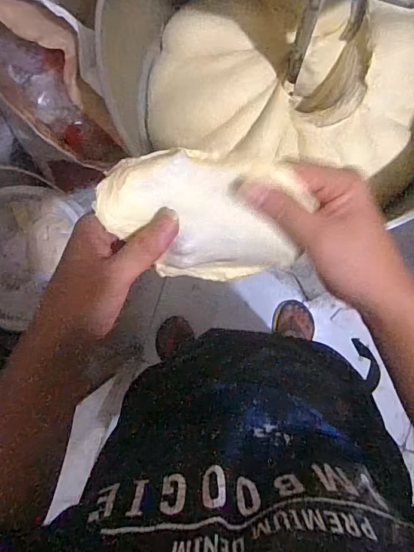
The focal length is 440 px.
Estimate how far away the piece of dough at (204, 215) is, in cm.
31.1
